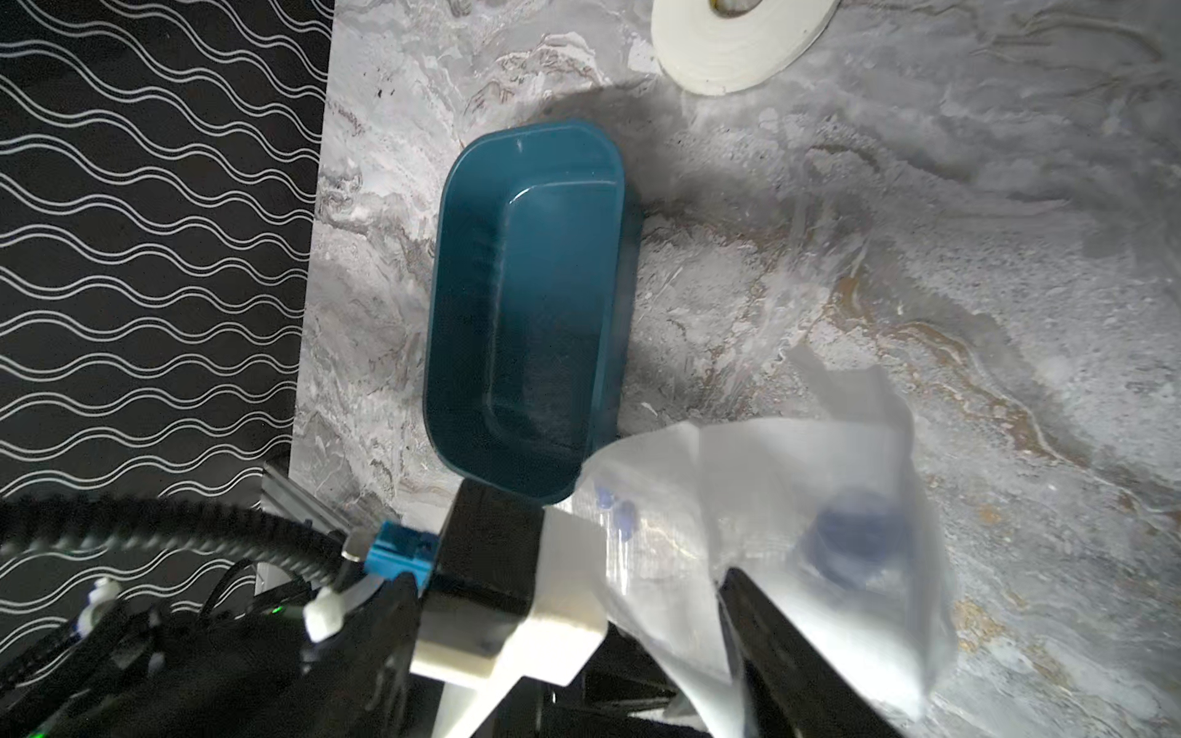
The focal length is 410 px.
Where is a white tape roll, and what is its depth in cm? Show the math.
Location: (719, 55)
Edge pixels: (654, 47), (807, 47)
Apparent size = 807 - 654 = 153 px
Actual size ≈ 10.0 cm
Distance from the camera = focal length * actual size / apparent size = 410 * 10.0 / 153 = 26.8 cm
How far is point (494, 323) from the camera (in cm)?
38.3
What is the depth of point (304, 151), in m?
0.60
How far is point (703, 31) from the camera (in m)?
0.28
